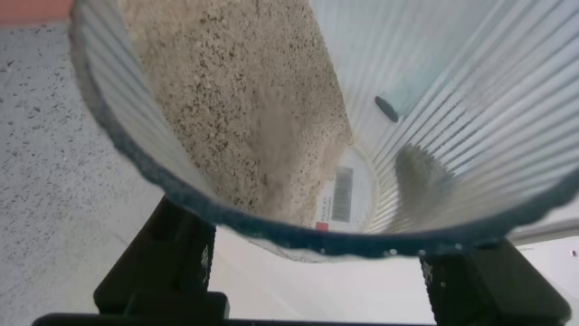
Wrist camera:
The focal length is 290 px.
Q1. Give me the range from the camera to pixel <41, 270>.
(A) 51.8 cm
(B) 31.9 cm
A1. (B) 31.9 cm

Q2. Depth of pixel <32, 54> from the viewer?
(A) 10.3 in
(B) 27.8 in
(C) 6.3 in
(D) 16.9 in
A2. (C) 6.3 in

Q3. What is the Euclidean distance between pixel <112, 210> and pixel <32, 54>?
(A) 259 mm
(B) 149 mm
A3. (A) 259 mm

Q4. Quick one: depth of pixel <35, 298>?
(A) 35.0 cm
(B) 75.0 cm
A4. (A) 35.0 cm

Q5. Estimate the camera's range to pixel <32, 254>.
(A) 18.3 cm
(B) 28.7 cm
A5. (B) 28.7 cm

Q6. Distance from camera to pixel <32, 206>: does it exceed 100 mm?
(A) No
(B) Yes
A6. (B) Yes

